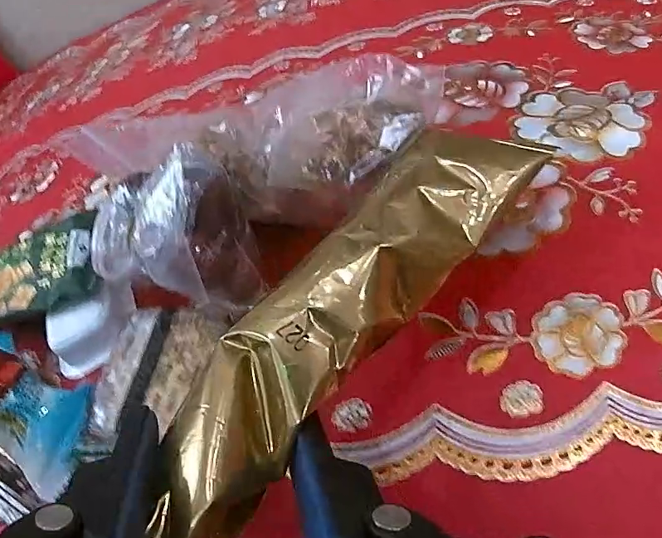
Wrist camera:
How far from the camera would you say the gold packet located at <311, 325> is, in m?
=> 0.114m
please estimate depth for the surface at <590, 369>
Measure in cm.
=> 13.5cm
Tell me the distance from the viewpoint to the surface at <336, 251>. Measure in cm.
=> 12.3cm
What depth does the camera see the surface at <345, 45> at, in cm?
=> 30.6cm
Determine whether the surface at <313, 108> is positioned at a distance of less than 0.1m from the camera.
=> Nope
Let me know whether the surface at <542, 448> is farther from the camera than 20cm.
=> Nope
